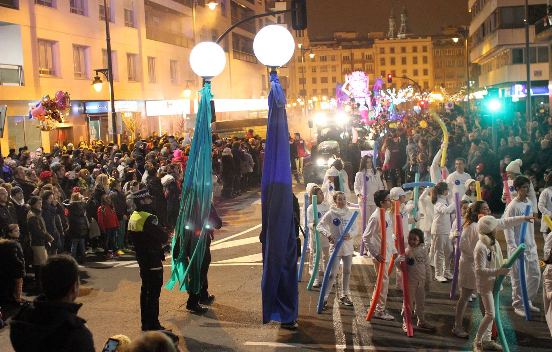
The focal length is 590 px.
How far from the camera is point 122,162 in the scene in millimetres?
15680

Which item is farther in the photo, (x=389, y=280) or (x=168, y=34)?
(x=168, y=34)

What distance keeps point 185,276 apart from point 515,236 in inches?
195

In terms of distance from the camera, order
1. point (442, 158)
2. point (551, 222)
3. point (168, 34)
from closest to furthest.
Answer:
point (551, 222) < point (442, 158) < point (168, 34)

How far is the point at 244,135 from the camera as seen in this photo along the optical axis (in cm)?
3472

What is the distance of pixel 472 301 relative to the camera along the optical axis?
352 inches

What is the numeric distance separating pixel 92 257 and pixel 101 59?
20.8 m

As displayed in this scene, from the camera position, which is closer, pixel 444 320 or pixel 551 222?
pixel 551 222

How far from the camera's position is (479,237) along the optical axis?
7.05m

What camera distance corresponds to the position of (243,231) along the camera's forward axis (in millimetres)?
15023

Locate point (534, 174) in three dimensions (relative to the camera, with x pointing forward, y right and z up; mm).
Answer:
(14422, 6294, 43)

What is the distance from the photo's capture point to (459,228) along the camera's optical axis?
912 cm

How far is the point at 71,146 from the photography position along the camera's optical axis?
2106 cm

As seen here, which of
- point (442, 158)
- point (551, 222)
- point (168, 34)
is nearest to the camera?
point (551, 222)

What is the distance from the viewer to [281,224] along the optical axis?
7.56m

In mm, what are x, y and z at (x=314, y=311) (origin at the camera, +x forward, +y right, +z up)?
(8594, 561, -1969)

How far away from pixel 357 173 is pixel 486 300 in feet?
19.8

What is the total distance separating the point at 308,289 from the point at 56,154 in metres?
12.0

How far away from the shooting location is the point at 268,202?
25.1 ft

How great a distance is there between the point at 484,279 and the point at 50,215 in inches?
289

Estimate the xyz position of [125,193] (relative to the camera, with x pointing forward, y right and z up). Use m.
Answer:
(13.11, -3.32, -0.38)

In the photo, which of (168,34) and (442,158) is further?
(168,34)

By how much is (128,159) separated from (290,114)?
51.6 m
